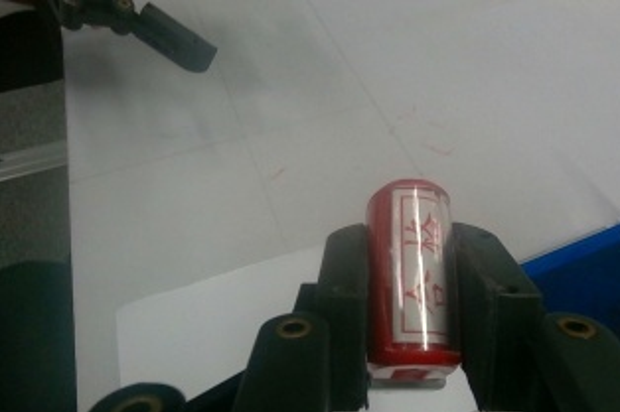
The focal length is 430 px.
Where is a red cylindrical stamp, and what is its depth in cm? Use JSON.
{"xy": [413, 274], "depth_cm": 9.1}
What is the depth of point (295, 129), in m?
0.283
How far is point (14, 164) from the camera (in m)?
1.221
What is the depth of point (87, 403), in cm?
18.4
